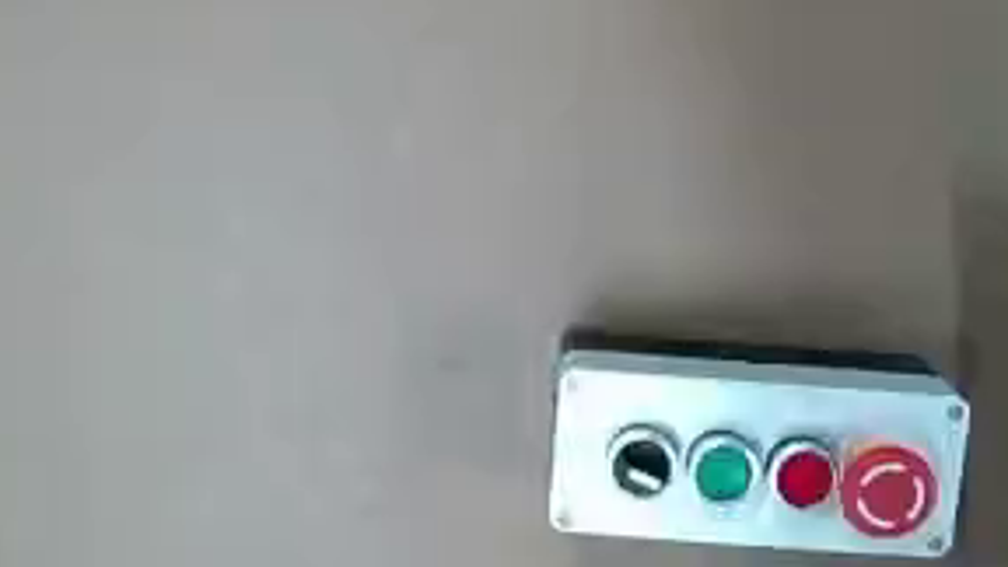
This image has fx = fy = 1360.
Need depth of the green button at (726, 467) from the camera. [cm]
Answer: About 55.3 cm.
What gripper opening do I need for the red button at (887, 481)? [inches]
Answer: About 1.4 in.
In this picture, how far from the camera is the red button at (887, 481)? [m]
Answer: About 0.546 m.
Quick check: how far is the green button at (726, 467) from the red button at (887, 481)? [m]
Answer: About 0.064 m.
